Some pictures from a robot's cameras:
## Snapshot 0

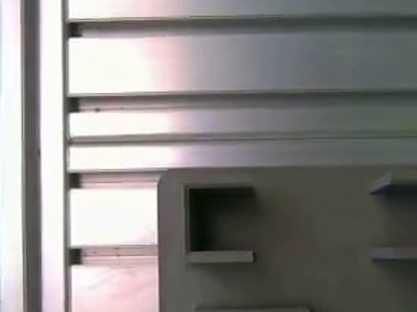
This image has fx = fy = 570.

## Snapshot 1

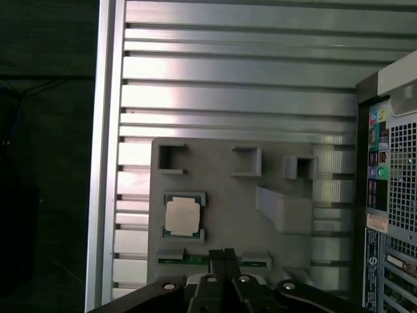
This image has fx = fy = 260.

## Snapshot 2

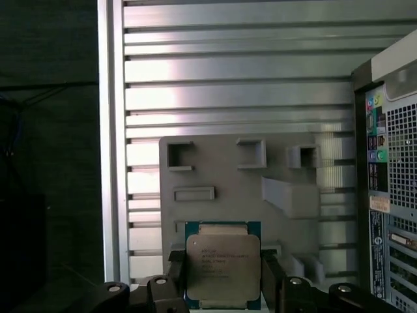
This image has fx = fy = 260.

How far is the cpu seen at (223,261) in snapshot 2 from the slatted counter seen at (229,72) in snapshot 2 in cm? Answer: Best guess: 28.7 centimeters.
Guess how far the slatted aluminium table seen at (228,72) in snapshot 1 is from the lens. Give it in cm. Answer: 35.7 centimeters or so.
